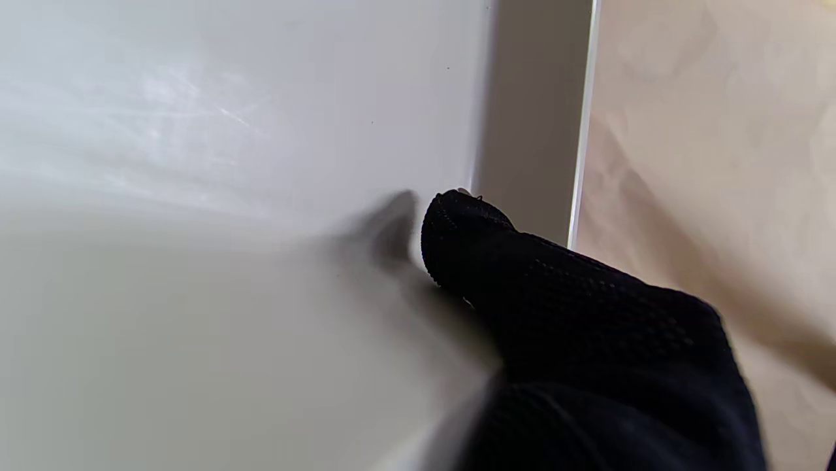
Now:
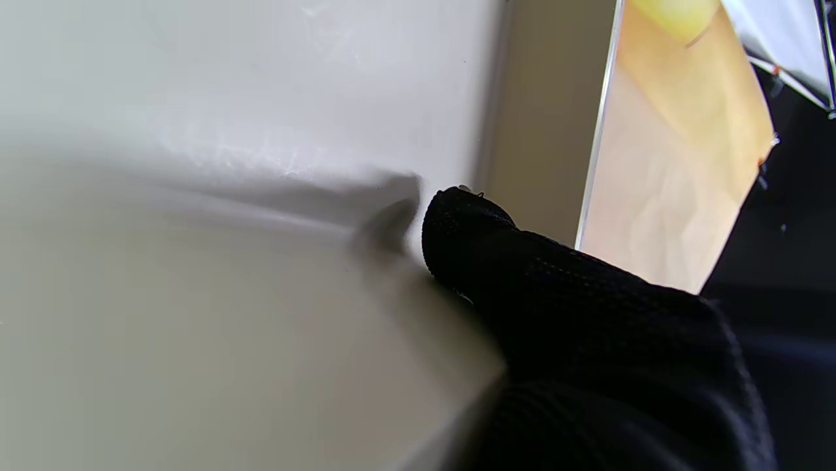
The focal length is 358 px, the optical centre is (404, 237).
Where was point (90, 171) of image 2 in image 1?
[348, 226]
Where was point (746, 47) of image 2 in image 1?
out of view
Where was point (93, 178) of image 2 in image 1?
[351, 231]
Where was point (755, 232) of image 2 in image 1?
out of view
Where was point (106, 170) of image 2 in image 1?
[358, 223]
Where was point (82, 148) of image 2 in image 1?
[340, 211]
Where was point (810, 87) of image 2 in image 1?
out of view
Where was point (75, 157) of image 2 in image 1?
[338, 219]
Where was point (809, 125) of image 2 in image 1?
out of view
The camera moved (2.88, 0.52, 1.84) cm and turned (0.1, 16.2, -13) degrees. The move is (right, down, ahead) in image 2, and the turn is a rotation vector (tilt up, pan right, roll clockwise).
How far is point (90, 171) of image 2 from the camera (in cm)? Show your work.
Match in image 1: (348, 226)
Lens distortion: small
With the camera's turn undone = (348, 226) rotated by (-0.1, -16.2, 13) degrees = (242, 200)
Disparity in x = 242 - 90 = 152 px
Pixels from centre = 242 - 404 = -162 px
Depth = (focal length * move right - pixels from centre * move ahead) / disparity = (358 * 2.88 - (-162) * 1.84) / 152 = (1031.04 - (-298.08)) / 152 = 1329.12 / 152 = 8.7 cm
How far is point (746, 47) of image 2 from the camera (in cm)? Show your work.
Match in image 1: out of view, so can't triangulate
Estimated depth ≈ 104.7 cm
